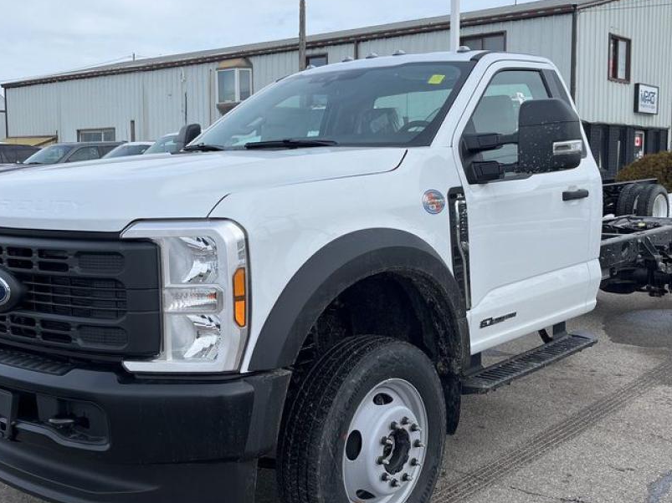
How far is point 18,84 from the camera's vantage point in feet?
139

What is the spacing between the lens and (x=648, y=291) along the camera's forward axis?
684 centimetres

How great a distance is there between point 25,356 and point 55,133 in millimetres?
39988

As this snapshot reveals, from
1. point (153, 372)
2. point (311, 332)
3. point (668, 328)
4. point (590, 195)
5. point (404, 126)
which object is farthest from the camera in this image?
point (668, 328)

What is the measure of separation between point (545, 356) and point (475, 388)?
2.36 ft

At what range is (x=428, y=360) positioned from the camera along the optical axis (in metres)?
3.40

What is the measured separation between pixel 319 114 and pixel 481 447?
6.43ft

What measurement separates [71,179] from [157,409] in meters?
0.94

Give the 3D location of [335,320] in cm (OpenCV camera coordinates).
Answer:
(0, 30, 368)

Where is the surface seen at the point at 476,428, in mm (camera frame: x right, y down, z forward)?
(800, 1006, 4736)

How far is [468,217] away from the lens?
149 inches

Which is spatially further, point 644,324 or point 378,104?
point 644,324

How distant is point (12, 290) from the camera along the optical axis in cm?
297

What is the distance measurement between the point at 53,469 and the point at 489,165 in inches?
87.5

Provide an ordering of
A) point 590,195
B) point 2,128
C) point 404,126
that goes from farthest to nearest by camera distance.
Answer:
point 2,128
point 590,195
point 404,126

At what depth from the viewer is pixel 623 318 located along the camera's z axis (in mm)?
7852

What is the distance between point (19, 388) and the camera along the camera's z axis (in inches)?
115

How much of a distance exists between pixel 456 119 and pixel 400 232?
850mm

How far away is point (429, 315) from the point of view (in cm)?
366

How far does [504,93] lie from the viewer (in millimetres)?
4376

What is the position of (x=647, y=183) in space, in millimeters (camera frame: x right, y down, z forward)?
(3287, -720, 8701)

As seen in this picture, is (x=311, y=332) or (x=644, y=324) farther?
(x=644, y=324)

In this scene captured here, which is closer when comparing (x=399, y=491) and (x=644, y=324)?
(x=399, y=491)
